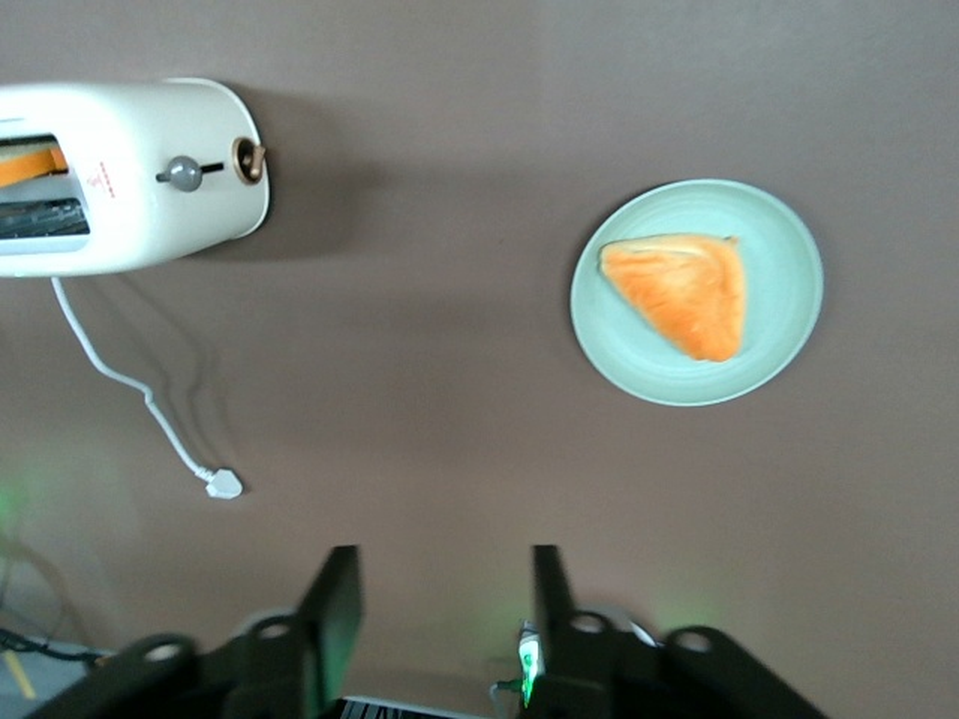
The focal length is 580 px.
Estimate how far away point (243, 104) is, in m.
0.504
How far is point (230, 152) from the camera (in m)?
0.464
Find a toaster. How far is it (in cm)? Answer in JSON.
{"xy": [128, 173], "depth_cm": 38.0}
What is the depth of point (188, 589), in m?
0.804
